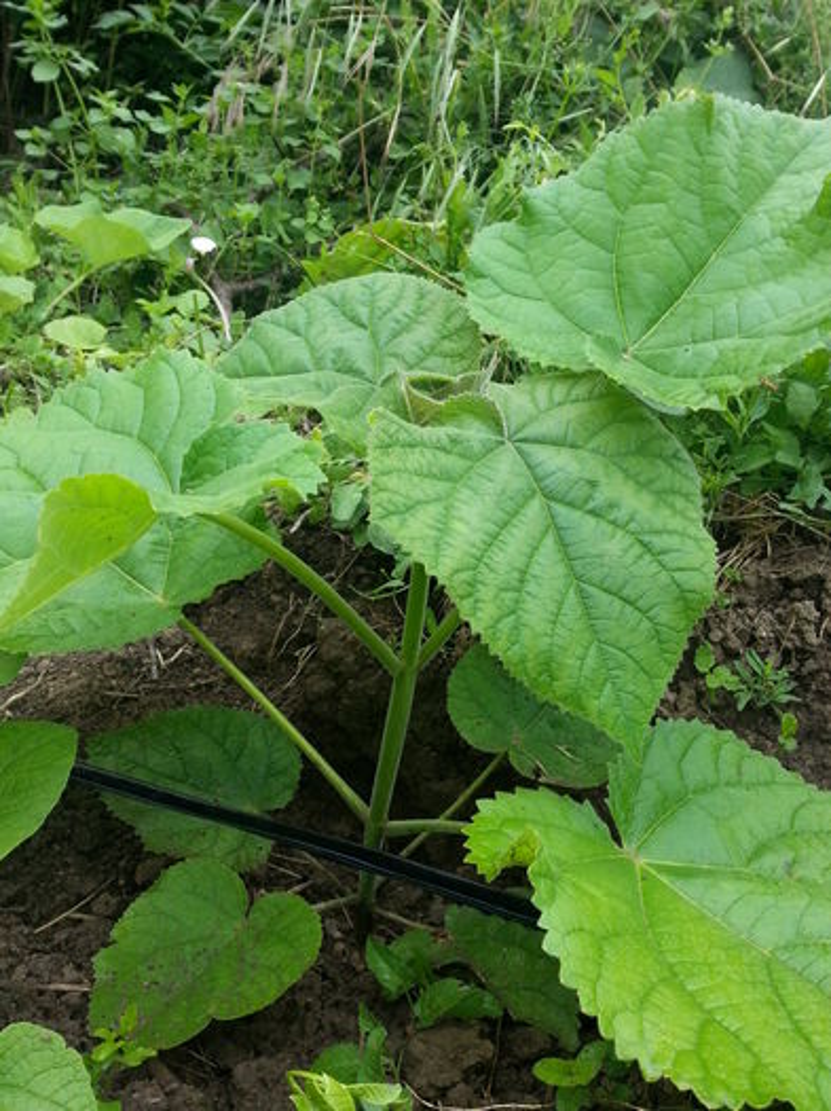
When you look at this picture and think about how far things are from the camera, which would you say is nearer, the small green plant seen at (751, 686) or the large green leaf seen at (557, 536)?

The large green leaf

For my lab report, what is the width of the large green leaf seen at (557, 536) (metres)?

Around 0.22m

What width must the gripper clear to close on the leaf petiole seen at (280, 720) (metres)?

Around 0.01m

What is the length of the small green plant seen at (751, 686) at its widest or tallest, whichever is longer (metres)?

Around 0.10m

